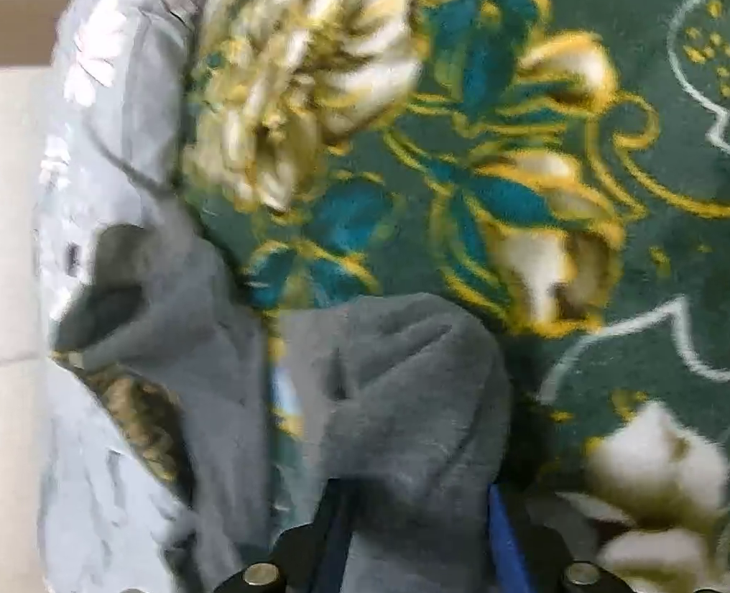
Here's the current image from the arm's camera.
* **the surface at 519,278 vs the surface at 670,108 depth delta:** 1.6 inches
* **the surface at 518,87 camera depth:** 4.8 inches
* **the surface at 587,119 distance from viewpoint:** 4.3 inches
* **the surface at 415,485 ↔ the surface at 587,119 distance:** 4.6 inches
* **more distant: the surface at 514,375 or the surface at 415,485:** the surface at 514,375
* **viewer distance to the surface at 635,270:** 4.2 inches
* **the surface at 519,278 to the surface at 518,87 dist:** 2.4 inches
